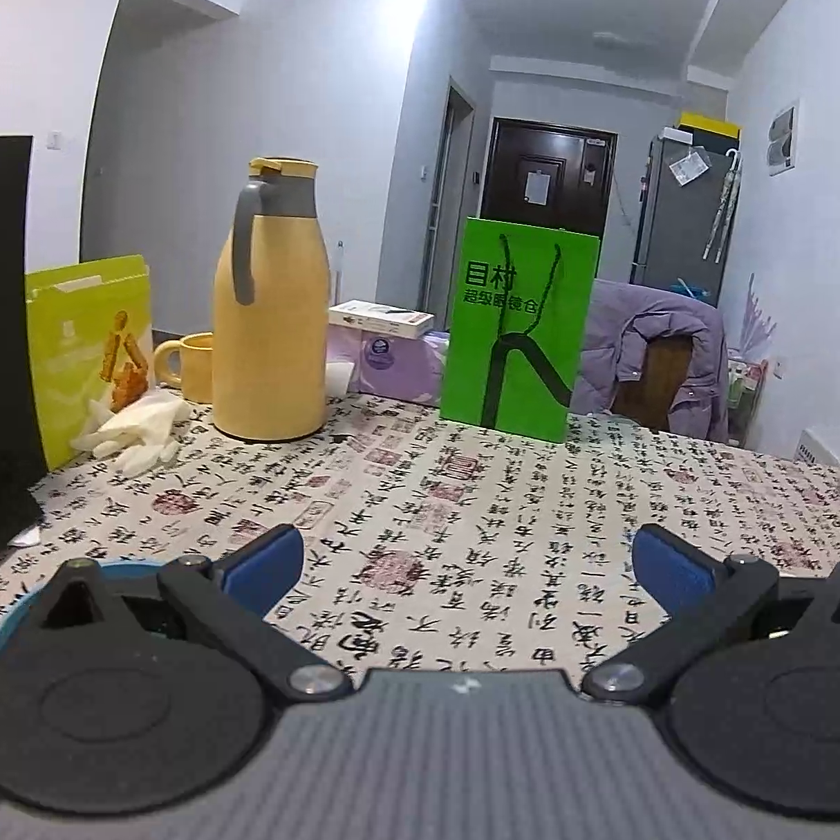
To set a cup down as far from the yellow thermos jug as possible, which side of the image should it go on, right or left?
right
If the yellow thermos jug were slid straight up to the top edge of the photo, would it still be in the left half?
yes
